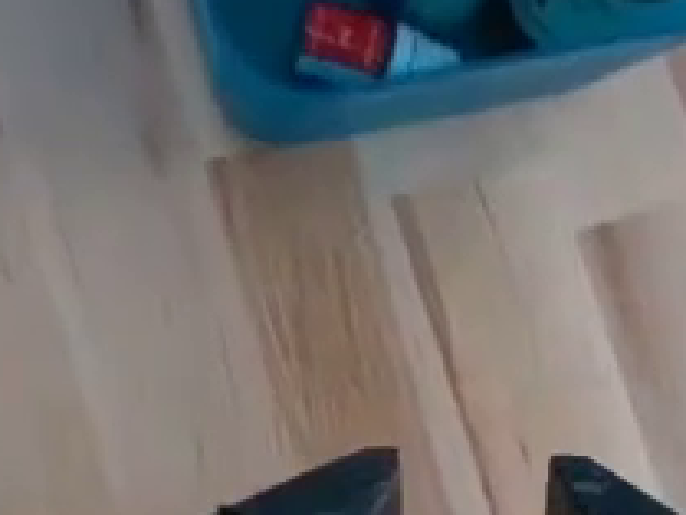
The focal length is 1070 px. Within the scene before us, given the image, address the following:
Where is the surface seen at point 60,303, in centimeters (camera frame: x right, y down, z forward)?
(-6.7, 1.1, 25.6)

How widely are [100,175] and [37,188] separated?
0.015m

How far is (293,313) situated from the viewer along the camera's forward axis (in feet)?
0.874

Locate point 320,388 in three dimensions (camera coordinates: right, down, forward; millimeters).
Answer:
(-5, 33, 265)

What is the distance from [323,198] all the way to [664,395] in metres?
0.105

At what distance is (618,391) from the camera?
0.279m

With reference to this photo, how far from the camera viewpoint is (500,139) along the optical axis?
28.5cm

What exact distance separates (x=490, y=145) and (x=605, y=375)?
0.068m

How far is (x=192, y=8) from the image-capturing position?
0.272 meters

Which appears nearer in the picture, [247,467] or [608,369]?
[247,467]

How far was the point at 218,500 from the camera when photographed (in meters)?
0.255

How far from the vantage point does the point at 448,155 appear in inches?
11.08

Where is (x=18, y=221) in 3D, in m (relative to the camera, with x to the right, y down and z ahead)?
(-0.077, -0.008, 0.258)

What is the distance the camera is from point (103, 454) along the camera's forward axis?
25.2cm

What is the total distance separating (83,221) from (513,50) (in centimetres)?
11.4

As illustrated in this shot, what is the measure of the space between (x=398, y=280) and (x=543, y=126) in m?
0.059

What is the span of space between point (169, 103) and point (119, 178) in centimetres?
2.3

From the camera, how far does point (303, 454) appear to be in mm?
261

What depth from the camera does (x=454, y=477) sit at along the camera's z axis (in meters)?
0.267
